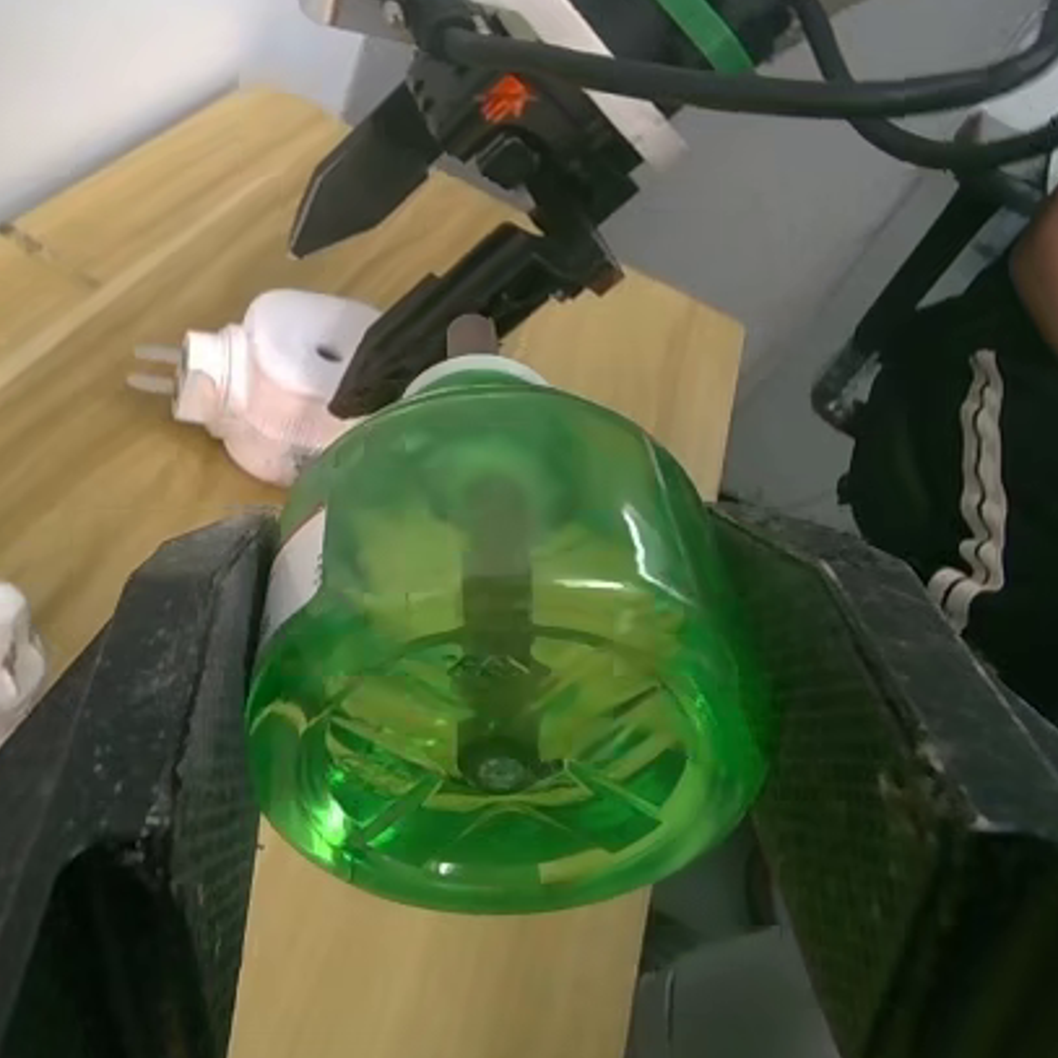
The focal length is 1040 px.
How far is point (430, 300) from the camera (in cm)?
29.1
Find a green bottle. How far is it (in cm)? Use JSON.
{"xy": [505, 703], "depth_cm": 8.0}
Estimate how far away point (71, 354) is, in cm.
35.5
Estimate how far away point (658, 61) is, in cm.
24.6
